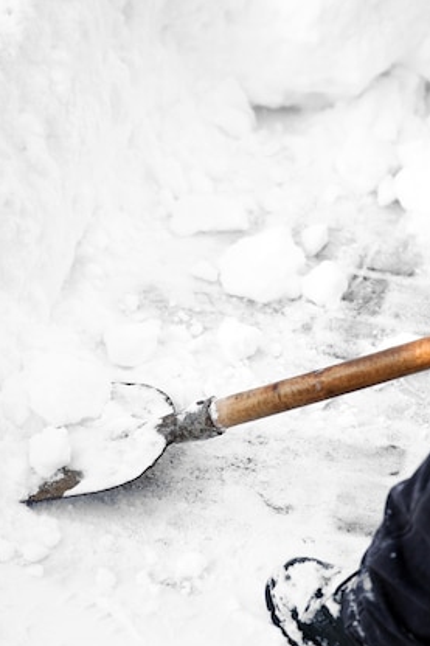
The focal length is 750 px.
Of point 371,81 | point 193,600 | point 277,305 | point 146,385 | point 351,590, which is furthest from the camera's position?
point 371,81

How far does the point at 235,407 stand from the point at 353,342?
2.38 ft

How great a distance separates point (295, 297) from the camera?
2629mm

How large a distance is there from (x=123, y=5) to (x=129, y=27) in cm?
8

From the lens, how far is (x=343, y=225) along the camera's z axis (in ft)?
9.55

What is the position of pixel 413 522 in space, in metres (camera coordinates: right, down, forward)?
(0.35, 0.35, 1.28)

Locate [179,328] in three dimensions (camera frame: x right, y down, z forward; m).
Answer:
(-0.12, 0.02, 2.47)

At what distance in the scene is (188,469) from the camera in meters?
2.10

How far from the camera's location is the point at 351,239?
112 inches

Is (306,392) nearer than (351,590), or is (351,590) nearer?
(351,590)

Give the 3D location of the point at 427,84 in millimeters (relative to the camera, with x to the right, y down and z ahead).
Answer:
(937, -1045, 3374)

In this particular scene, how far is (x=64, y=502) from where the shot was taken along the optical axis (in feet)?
6.42

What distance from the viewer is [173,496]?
2.03m

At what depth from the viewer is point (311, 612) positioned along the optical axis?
1.57 m

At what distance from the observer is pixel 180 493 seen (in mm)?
2038

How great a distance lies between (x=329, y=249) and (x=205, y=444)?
1.01 metres

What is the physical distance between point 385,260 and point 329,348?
520 mm

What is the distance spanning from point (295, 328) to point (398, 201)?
0.83 metres

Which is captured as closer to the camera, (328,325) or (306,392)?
(306,392)

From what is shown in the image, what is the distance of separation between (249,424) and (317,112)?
161 cm

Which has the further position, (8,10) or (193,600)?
(8,10)

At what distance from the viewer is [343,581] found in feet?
5.21

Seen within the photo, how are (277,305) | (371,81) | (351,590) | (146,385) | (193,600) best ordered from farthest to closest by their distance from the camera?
(371,81)
(277,305)
(146,385)
(193,600)
(351,590)
